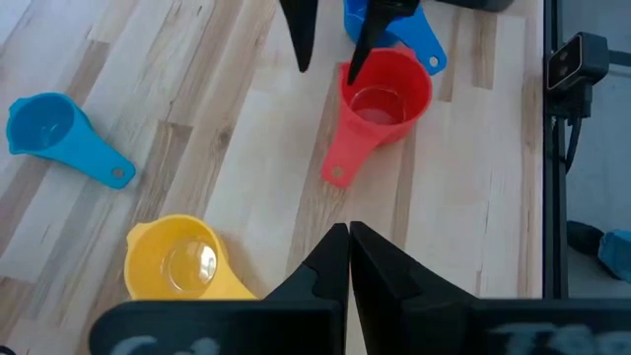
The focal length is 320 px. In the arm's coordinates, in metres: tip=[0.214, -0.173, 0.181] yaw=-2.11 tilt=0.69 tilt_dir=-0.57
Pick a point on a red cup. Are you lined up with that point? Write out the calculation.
Red cup: pixel (385, 91)
Where the gripper would land if lowered straight down: (325, 273)
Gap right in the picture ≈ 0.064 m
Gap up in the picture ≈ 0.184 m
Picture right, in the arm's axes = (cos(yaw), sin(yaw)) = (cos(-2.11), sin(-2.11)) = (-0.513, -0.858)
Picture up, in the arm's axes = (-sin(yaw), cos(yaw)) = (0.858, -0.513)
Move = gap right × picture right + gap up × picture up = 0.064 × (-0.513, -0.858) + 0.184 × (0.858, -0.513) = (0.125, -0.149) m
Target = tip + move = (0.214, -0.173) + (0.125, -0.149) = (0.339, -0.322) m
Distance to move = √(0.125² + (-0.149)²) = 0.194 m
Lined up (within 0.02 m)? 0.194 ≥ 0.02, so no
